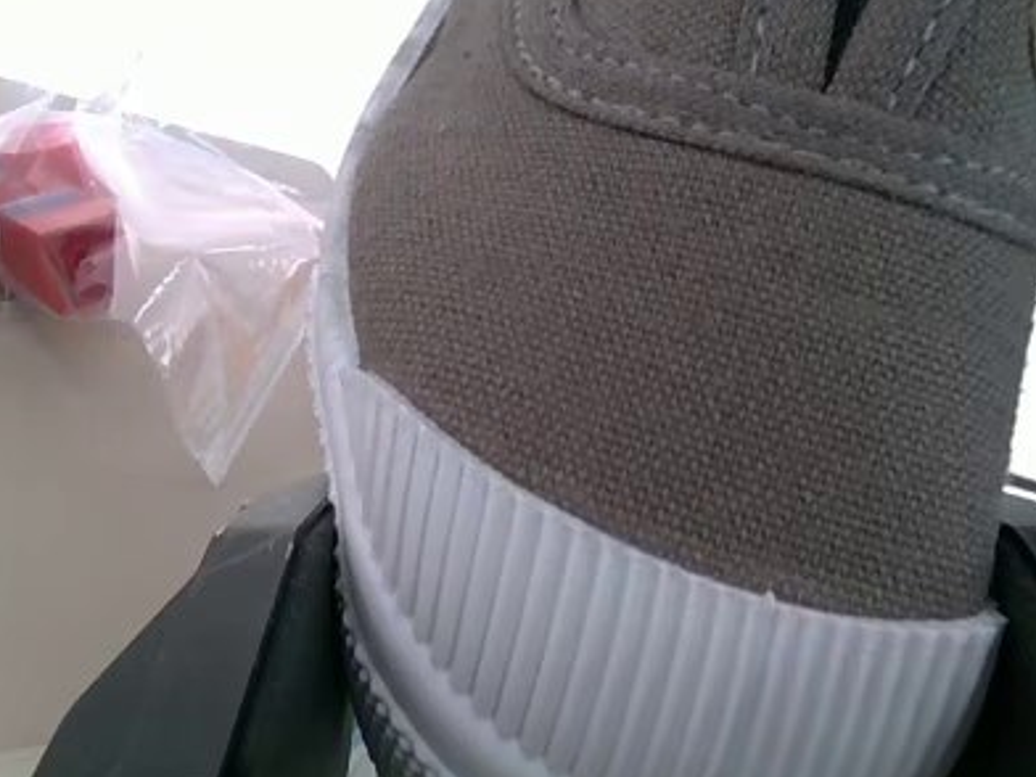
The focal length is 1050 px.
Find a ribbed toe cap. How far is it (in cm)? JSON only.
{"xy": [648, 664], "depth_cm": 6.5}
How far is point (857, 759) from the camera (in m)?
0.07
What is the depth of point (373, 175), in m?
0.08
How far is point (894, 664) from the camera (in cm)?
6.9
